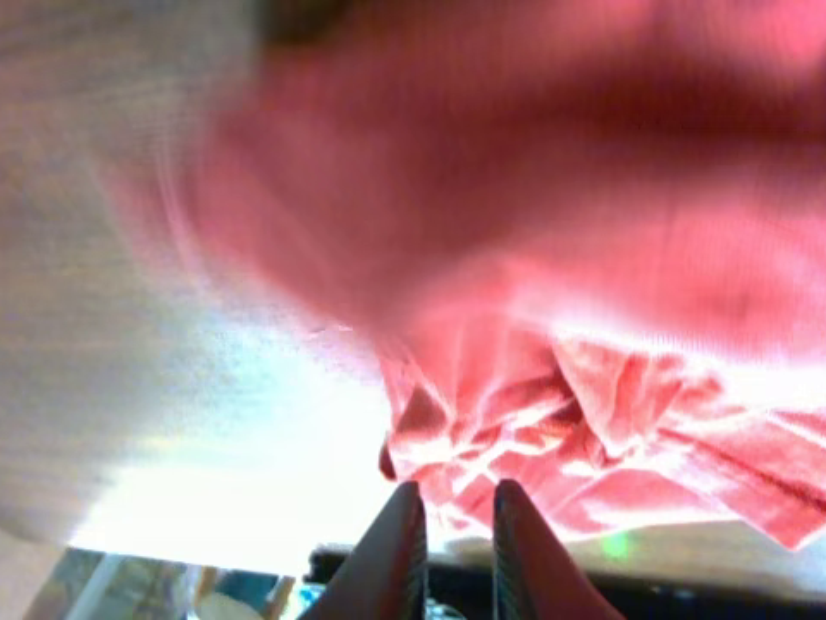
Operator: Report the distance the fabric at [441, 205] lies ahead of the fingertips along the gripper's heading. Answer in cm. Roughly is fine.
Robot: 7 cm.
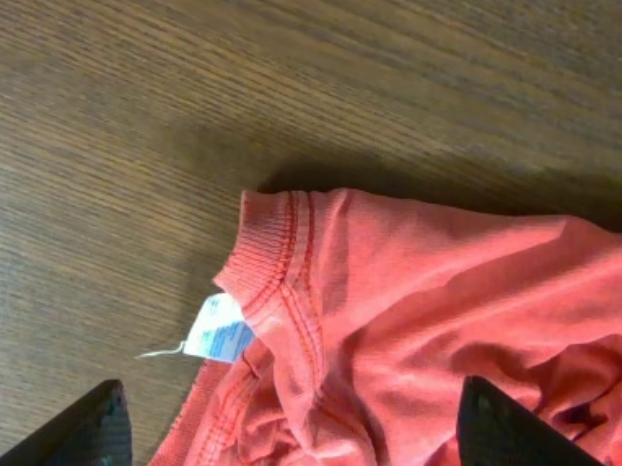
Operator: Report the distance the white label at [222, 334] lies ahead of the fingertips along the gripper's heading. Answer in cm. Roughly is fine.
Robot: 9 cm.
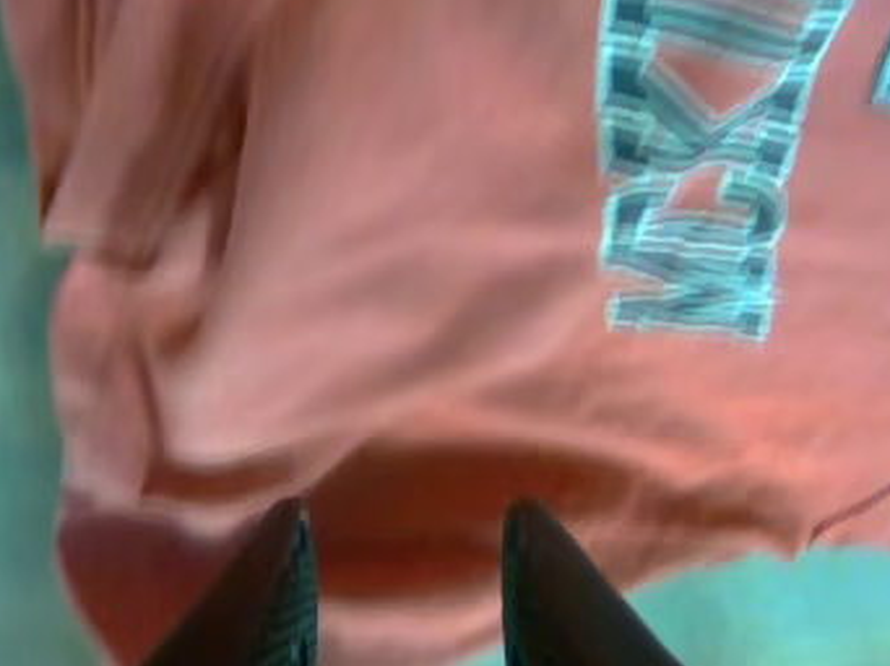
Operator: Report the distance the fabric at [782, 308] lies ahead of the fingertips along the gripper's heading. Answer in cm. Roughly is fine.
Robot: 11 cm.
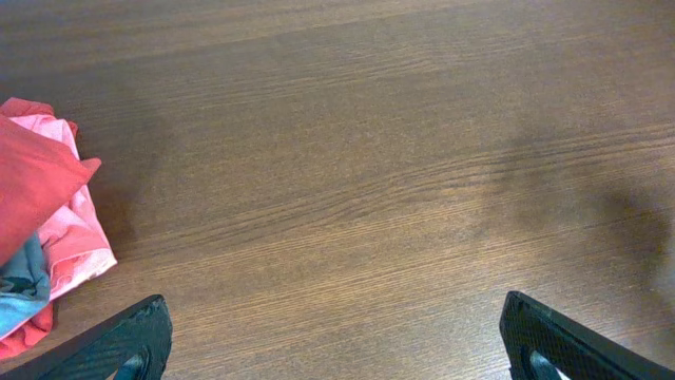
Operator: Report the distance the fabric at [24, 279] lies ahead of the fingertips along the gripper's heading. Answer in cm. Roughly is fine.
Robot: 13 cm.
